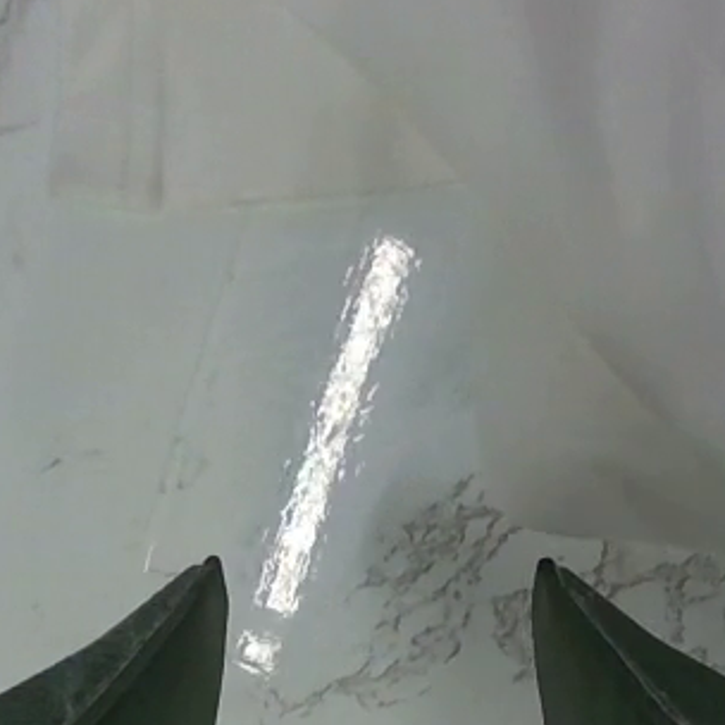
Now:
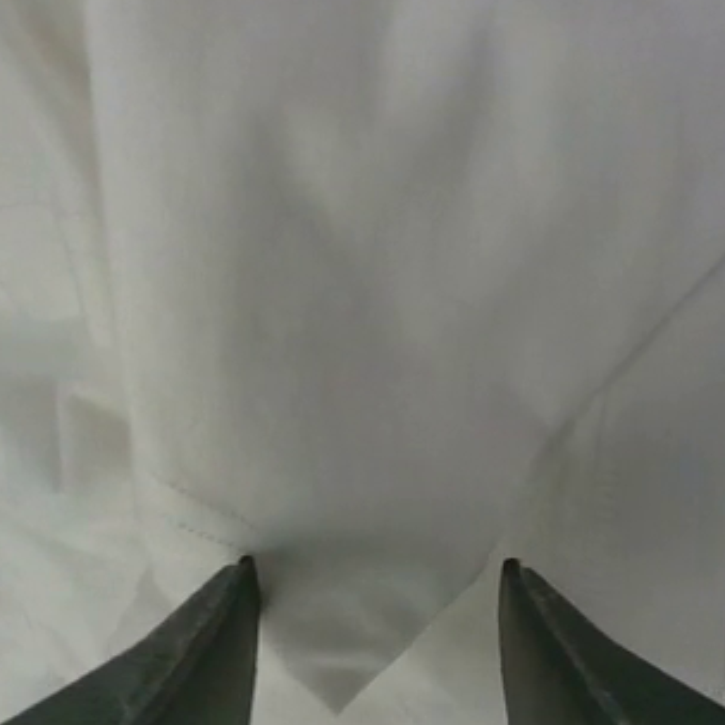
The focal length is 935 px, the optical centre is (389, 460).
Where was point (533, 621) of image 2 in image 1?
on the gripper
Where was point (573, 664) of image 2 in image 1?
on the gripper
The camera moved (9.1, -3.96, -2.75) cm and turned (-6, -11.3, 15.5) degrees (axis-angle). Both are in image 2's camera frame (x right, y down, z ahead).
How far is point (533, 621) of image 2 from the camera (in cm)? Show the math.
Match in image 1: it moves with the camera, so can't triangulate
Estimated depth ≈ 12.3 cm
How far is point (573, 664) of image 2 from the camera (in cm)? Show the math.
Match in image 1: it moves with the camera, so can't triangulate
Estimated depth ≈ 10.1 cm
